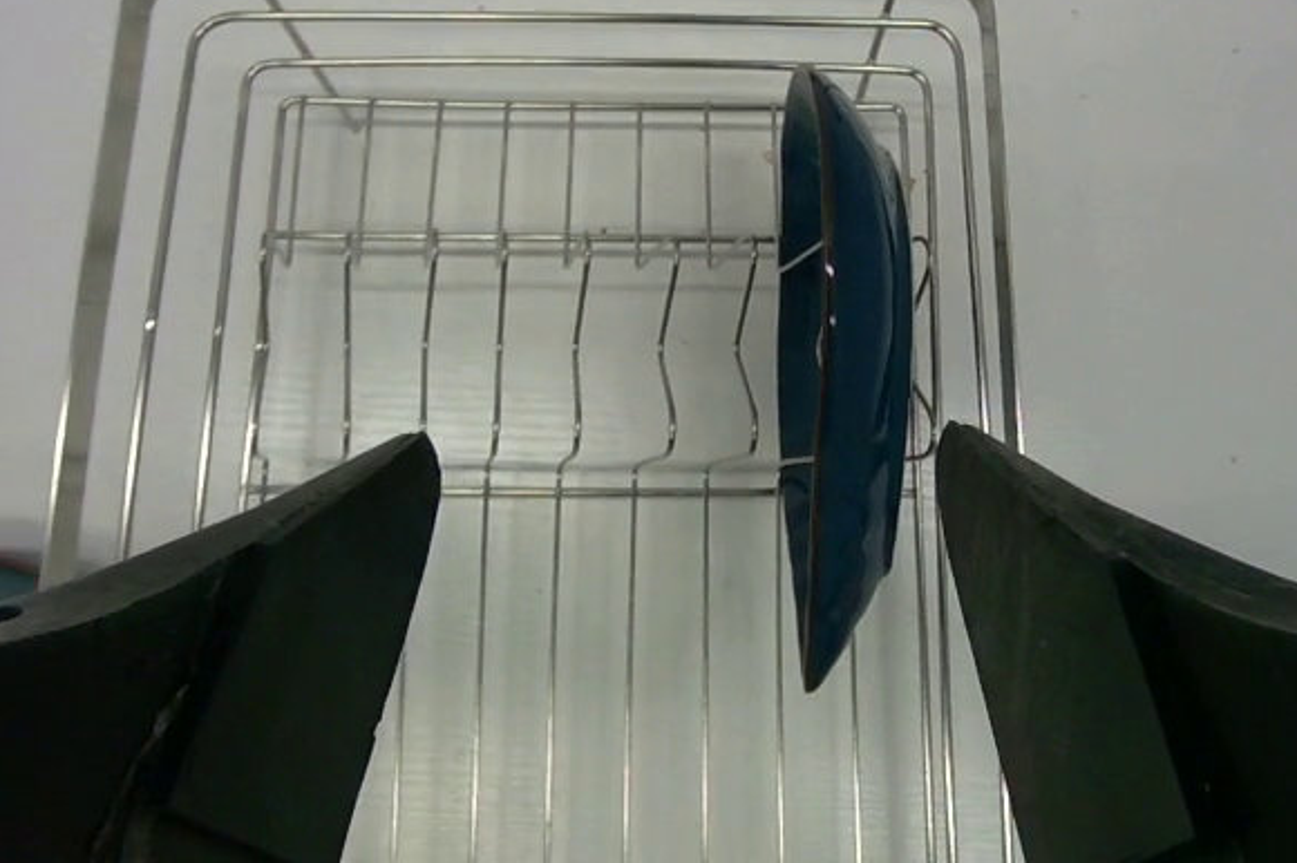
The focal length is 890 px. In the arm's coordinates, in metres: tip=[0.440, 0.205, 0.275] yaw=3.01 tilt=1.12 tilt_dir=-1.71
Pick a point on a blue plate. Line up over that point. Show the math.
Blue plate: pixel (844, 247)
Spot straight below the gripper: (703, 514)
Gap right in the image ≈ 0.043 m
Gap up in the image ≈ 0.068 m
Image right, in the arm's axes = (cos(yaw), sin(yaw)) = (cos(3.01), sin(3.01)) = (-0.991, 0.131)
Image up, in the arm's axes = (-sin(yaw), cos(yaw)) = (-0.131, -0.991)
Move = gap right × image right + gap up × image up = 0.043 × (-0.991, 0.131) + 0.068 × (-0.131, -0.991) = (-0.052, -0.062) m
Target = tip + move = (0.440, 0.205) + (-0.052, -0.062) = (0.388, 0.143) m
Length of the move = √((-0.052)² + (-0.062)²) = 0.081 m
Lined up already (within 0.02 m)? 0.081 ≥ 0.02, so no
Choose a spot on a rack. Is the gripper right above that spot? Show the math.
Rack: pixel (493, 235)
Spot straight below the gripper: (703, 514)
Gap right in the image ≈ -0.093 m
Gap up in the image ≈ 0.123 m
Image right, in the arm's axes = (cos(yaw), sin(yaw)) = (cos(3.01), sin(3.01)) = (-0.991, 0.131)
Image up, in the arm's axes = (-sin(yaw), cos(yaw)) = (-0.131, -0.991)
Move = gap right × image right + gap up × image up = -0.093 × (-0.991, 0.131) + 0.123 × (-0.131, -0.991) = (0.076, -0.134) m
Target = tip + move = (0.440, 0.205) + (0.076, -0.134) = (0.516, 0.071) m
Length of the move = √(0.076² + (-0.134)²) = 0.154 m
Lined up (within 0.02 m)? 0.154 ≥ 0.02, so no
